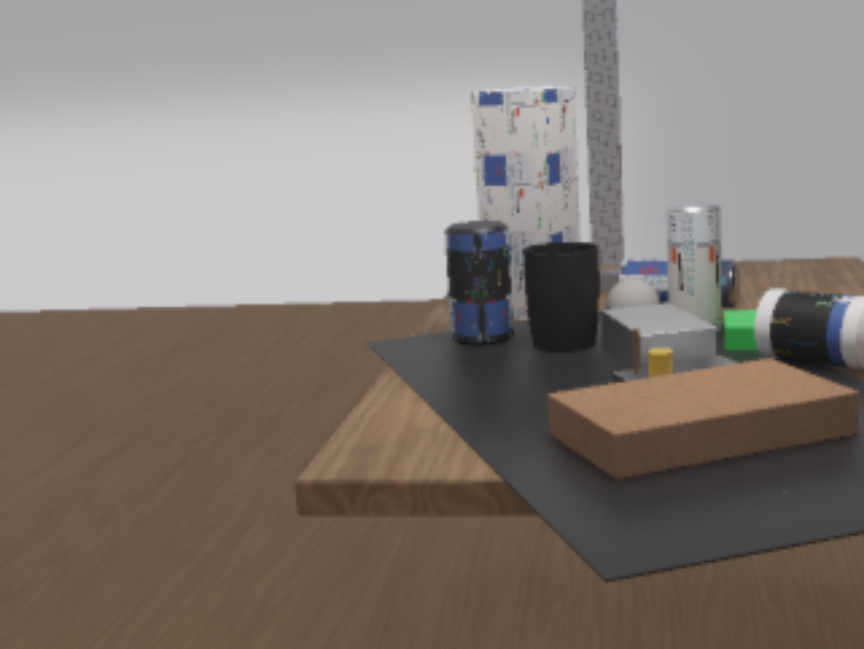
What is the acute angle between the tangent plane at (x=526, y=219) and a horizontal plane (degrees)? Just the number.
90
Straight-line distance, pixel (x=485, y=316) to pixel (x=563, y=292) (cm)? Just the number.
9.8
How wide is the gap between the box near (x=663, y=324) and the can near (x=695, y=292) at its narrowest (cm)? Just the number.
1.3
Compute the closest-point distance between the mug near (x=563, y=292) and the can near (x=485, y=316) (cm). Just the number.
2.4
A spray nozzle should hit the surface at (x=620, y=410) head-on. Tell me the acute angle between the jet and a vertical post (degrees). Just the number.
0
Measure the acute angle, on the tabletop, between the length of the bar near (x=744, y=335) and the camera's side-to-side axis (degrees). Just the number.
77
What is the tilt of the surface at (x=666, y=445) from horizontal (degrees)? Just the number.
90
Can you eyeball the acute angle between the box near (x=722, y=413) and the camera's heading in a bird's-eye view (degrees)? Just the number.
73
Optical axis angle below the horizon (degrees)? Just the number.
13
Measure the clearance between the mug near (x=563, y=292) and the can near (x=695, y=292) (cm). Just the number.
7.2
